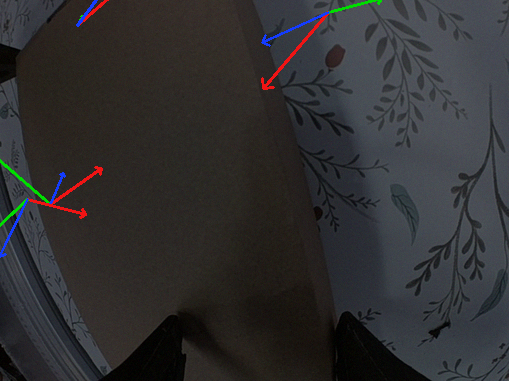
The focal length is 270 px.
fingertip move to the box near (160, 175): 3 cm to the left, 6 cm up, 1 cm forward
